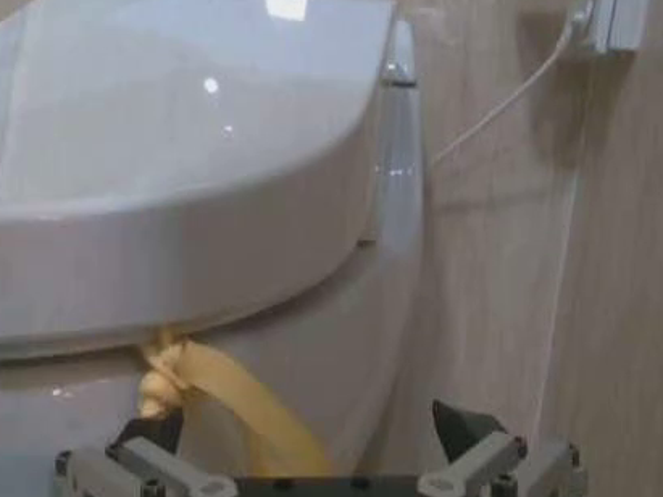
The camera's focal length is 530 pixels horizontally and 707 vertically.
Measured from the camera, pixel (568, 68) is 70.9 cm away.
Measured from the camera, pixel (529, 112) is 71.1 cm away.
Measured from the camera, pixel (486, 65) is 75.2 cm away.
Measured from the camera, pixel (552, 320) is 71.7 cm away.
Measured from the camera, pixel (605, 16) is 61.6 cm away.
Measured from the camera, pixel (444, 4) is 75.4 cm away.
